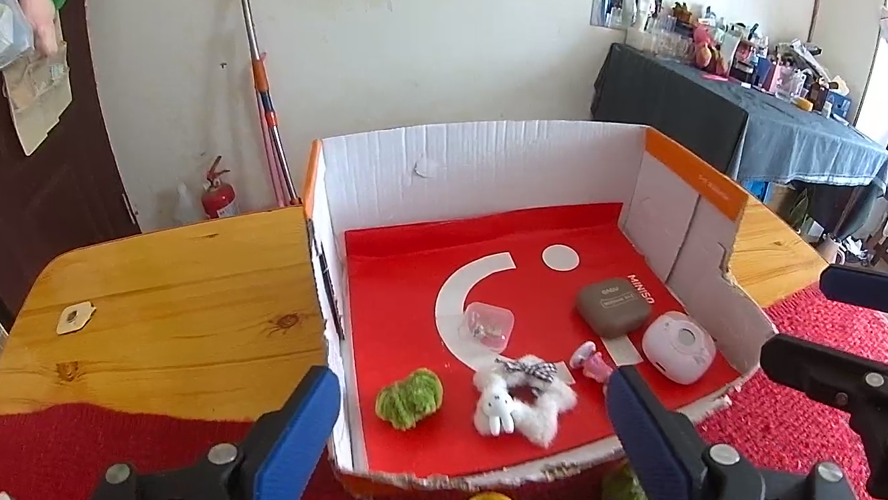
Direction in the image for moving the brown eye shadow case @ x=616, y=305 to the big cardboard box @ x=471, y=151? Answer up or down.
up
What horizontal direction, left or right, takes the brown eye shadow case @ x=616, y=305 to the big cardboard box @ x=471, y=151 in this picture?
left
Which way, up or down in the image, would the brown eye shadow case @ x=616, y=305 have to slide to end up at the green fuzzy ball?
down
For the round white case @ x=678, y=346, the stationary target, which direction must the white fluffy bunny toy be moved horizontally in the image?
right
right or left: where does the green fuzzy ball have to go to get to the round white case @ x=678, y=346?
right
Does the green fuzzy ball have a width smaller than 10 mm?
no
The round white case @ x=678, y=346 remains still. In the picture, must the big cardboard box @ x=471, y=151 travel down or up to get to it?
down
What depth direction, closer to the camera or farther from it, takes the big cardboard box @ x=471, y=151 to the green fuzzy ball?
closer
